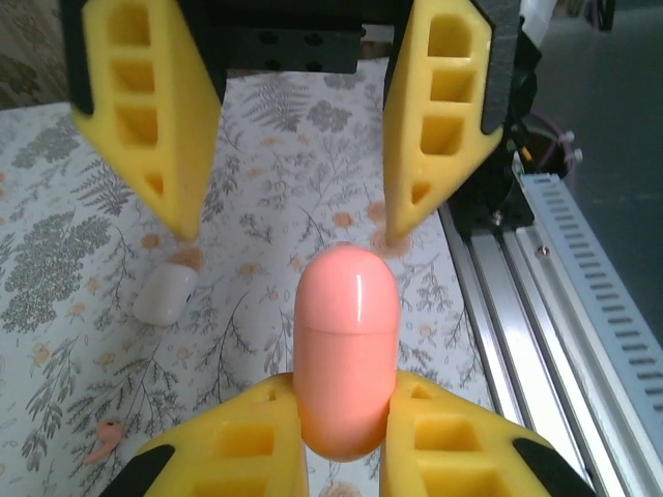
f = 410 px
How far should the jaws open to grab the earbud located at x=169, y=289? 1.7 inches
